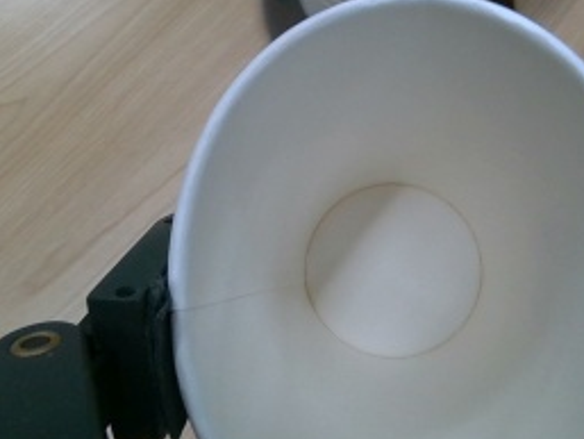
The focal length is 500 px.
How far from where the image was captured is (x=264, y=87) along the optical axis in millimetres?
76

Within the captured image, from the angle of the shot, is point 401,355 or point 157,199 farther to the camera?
point 157,199

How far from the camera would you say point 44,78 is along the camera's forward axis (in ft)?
0.665

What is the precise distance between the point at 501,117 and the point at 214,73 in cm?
14.3

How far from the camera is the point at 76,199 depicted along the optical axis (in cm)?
18.8

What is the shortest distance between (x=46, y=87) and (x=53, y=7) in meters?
0.037

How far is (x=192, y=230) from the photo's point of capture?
7.5cm

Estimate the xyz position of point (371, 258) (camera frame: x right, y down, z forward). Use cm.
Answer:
(2.1, 1.0, 13.1)

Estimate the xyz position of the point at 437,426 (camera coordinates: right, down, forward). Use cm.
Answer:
(2.7, 3.8, 8.7)

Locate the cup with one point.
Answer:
(419, 278)

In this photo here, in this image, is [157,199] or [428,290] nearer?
[428,290]

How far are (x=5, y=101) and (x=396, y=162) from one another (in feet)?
0.533

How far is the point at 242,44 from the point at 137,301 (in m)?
0.164

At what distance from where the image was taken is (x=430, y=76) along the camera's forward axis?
0.279 feet

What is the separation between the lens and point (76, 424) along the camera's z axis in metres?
0.053

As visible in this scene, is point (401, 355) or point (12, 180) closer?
point (401, 355)

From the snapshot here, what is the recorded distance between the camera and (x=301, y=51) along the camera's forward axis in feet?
0.248

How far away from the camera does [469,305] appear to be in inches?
4.65
